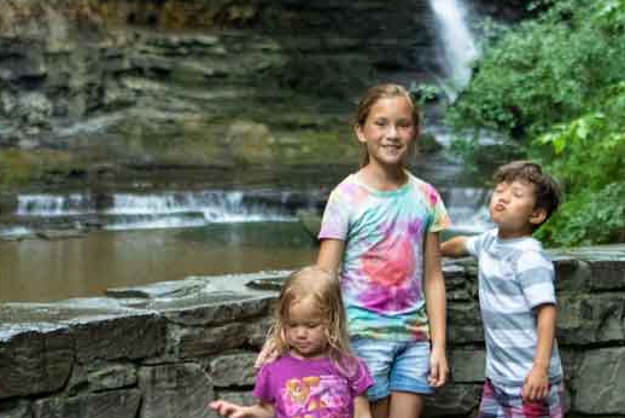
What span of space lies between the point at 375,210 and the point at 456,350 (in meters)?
0.66

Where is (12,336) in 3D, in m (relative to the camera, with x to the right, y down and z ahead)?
(-0.86, 0.37, 3.52)

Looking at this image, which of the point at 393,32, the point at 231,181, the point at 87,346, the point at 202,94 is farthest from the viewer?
the point at 393,32

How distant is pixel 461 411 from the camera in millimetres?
4135

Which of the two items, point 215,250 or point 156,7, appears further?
point 156,7

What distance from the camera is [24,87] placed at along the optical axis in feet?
60.6

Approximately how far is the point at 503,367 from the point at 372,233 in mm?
646

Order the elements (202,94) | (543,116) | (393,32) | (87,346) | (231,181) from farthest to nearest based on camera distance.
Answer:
1. (393,32)
2. (202,94)
3. (231,181)
4. (543,116)
5. (87,346)

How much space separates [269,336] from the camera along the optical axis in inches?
143

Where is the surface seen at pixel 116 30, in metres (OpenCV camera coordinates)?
(-3.17, -2.89, 19.46)

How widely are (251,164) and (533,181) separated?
12.3 meters

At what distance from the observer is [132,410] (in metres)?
3.74

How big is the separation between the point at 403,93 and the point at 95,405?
1.34 meters

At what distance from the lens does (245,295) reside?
3956mm

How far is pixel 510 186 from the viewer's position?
390cm

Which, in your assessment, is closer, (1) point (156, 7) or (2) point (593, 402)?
(2) point (593, 402)

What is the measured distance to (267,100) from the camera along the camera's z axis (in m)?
18.7

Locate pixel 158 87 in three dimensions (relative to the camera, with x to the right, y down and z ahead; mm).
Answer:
(-2333, -1848, 18253)

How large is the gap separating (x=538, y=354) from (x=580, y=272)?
0.46m

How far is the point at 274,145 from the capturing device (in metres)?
16.8

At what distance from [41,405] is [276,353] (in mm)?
714

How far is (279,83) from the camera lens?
19.3 metres

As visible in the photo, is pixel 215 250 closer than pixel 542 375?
No
